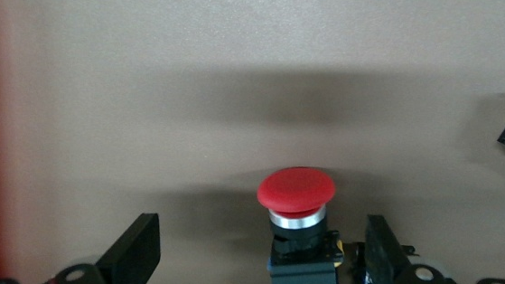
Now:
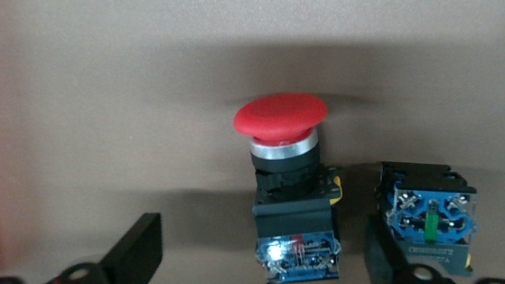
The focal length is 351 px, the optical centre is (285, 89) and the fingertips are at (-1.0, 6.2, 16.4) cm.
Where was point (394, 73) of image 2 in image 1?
[377, 160]
